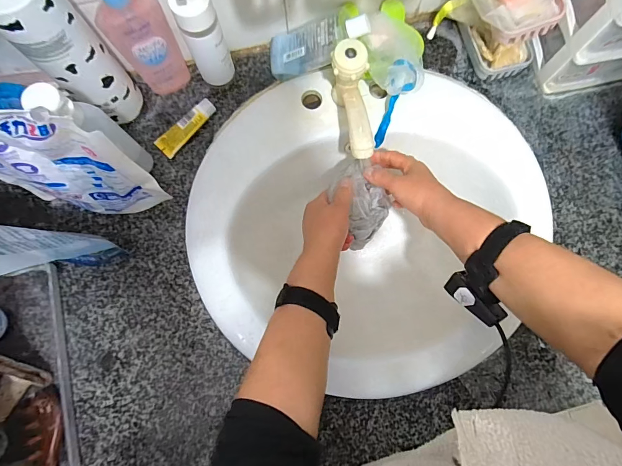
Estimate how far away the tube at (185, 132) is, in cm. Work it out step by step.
Opposite edges: (161, 152), (211, 102)
Actual span ≈ 9.7 cm
Span in the image = sqrt((211 - 161)^2 + (152 - 102)^2) = 71 px
Focal length ≈ 360 px
Distance from the camera = focal length * actual span / span in the image = 360 * 9.7 / 71 = 49.2 cm
